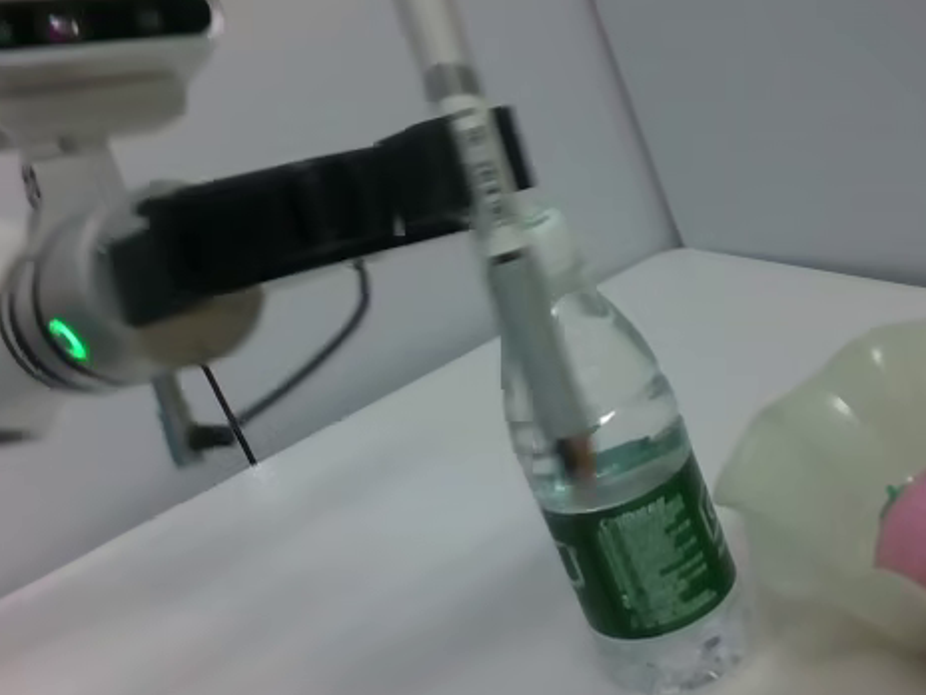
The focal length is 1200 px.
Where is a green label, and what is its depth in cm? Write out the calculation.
Pixel: (649, 564)
Opposite edges: (573, 585), (720, 529)
Size in pixels = sqrt((720 - 573)^2 + (585 - 529)^2) = 157 px
Actual size: about 5.6 cm
Depth = focal length * actual size / size in pixels = 1200 * 5.6 / 157 = 42.8 cm
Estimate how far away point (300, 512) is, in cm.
72.3
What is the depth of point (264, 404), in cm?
86.2
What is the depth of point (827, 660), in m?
0.426
